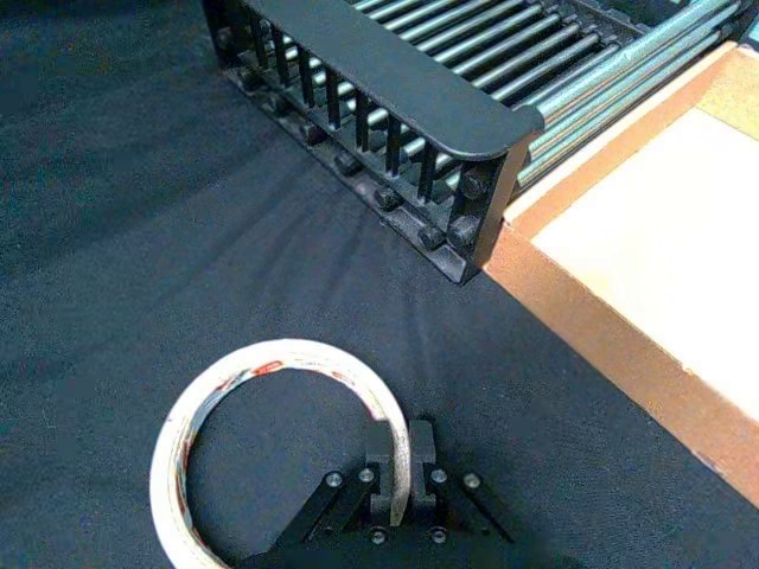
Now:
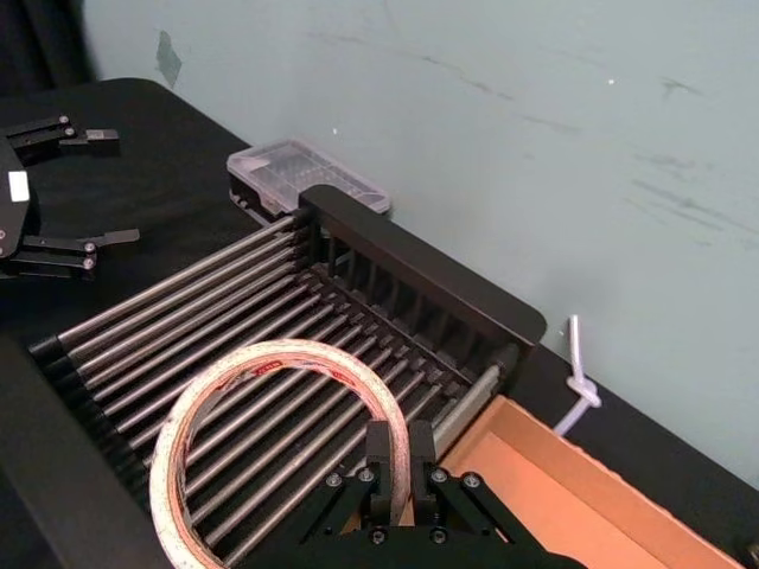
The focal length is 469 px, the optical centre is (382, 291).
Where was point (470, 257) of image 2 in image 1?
out of view
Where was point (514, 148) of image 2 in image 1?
out of view
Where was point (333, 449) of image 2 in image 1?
[519, 98]
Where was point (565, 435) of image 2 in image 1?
out of view
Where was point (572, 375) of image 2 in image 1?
out of view
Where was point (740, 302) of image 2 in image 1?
out of view
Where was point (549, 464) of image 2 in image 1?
out of view
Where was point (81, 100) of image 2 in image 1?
out of view
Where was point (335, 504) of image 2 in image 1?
on the gripper
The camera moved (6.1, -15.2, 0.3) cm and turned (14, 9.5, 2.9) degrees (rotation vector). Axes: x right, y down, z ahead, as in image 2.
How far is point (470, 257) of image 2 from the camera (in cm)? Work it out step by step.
Match in image 1: out of view, so can't triangulate
Estimated depth ≈ 42.4 cm
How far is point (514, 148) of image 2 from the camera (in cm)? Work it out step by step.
Match in image 1: out of view, so can't triangulate
Estimated depth ≈ 34.4 cm
